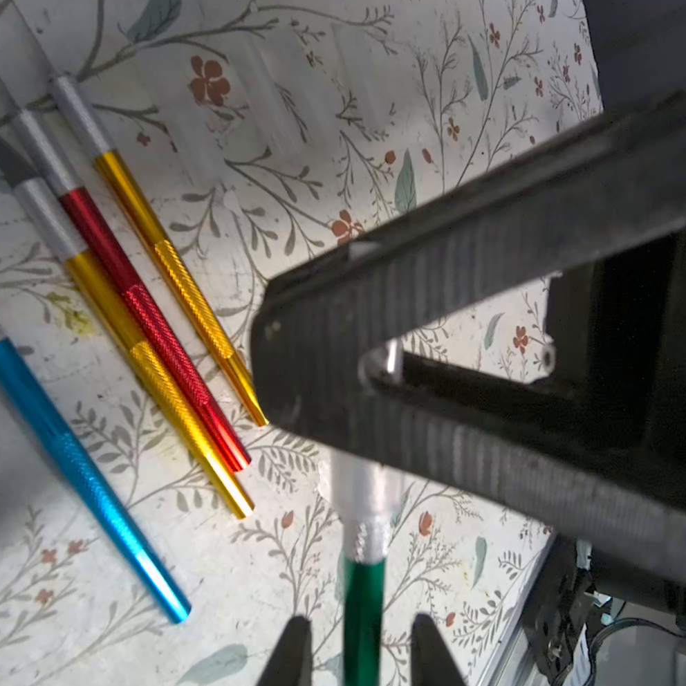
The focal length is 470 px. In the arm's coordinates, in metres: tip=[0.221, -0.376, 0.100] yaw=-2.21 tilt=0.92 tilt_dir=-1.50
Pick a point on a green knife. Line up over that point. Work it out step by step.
Green knife: at (362, 592)
Where the gripper would land: (185, 556)
Offset right in the picture ≈ -0.009 m (as if seen from straight overhead; perspective puts the point's pixel right of the landing spot)
Offset up in the picture ≈ 0.014 m (as if seen from straight overhead; perspective puts the point's pixel below the landing spot)
Picture right, in the arm's axes = (cos(yaw), sin(yaw)) = (cos(-2.21), sin(-2.21)) = (-0.597, -0.803)
Picture up, in the arm's axes = (-sin(yaw), cos(yaw)) = (0.803, -0.597)
Move = offset right * picture right + offset up * picture up = -0.009 * (-0.597, -0.803) + 0.014 * (0.803, -0.597) = (0.017, -0.001) m
Goal = tip + move = (0.221, -0.376) + (0.017, -0.001) = (0.238, -0.377) m
Distance to move = sqrt(0.017^2 + (-0.001)^2) = 0.017 m
Lined up before moving (within 0.02 m)? 0.017 < 0.02, so yes
